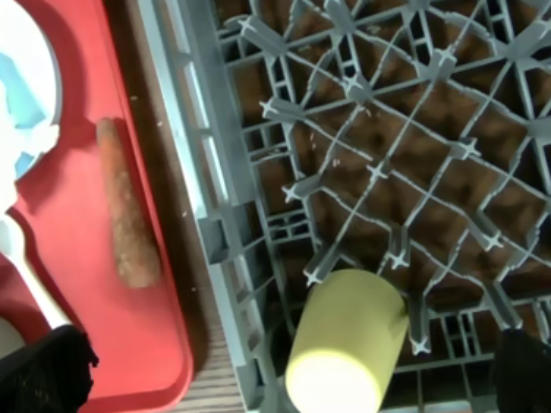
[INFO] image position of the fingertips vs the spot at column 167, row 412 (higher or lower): higher
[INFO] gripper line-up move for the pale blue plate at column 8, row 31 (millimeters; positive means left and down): 255, -14
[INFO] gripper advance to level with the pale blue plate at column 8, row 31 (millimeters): 367
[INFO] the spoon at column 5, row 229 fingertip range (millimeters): 429
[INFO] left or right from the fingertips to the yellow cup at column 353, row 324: right
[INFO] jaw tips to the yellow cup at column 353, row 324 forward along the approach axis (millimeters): 153
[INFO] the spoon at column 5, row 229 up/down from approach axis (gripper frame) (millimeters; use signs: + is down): 154
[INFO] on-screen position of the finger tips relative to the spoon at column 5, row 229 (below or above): below
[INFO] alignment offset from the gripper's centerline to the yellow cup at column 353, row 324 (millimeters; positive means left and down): -39, 130
